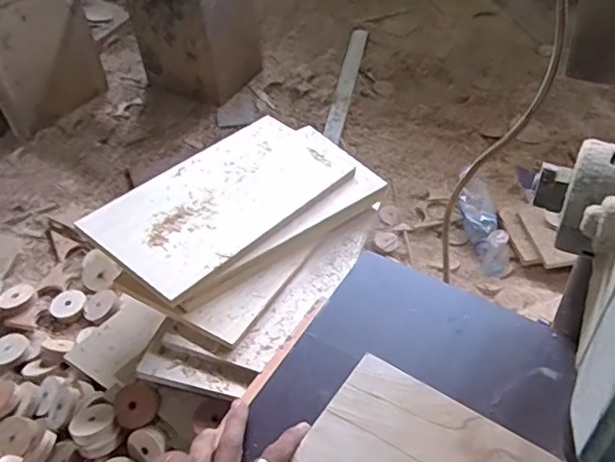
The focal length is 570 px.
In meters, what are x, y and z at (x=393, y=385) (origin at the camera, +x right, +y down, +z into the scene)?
(0.073, 0.132, 0.478)

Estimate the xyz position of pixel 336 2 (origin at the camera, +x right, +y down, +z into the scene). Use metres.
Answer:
(0.103, -0.778, 1.992)

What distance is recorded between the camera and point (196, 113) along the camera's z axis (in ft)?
5.072

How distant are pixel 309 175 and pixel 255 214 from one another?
0.149 m

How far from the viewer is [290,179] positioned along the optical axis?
40.84 inches

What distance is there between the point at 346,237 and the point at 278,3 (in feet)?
4.051

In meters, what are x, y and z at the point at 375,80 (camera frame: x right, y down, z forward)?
(0.200, -0.434, 1.663)

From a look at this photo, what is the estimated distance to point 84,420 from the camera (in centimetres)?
86.6

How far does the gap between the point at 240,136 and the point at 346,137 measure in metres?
0.448

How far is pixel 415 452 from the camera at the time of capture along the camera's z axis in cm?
43.6

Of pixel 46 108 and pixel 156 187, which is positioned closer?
pixel 156 187

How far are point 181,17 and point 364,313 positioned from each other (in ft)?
3.721

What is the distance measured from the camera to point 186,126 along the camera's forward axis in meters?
1.512

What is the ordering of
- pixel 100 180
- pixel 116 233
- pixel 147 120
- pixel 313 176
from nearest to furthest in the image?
1. pixel 116 233
2. pixel 313 176
3. pixel 100 180
4. pixel 147 120

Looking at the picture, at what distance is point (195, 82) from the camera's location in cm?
153.6

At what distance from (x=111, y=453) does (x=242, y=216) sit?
0.401 metres

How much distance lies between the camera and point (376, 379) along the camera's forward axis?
0.481m

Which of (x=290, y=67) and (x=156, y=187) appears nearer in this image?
(x=156, y=187)

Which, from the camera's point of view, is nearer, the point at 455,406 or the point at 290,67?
the point at 455,406

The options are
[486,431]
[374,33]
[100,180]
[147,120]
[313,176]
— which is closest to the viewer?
[486,431]

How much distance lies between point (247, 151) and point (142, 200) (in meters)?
0.221

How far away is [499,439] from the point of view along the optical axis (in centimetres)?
43.0

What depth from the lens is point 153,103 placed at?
5.225ft
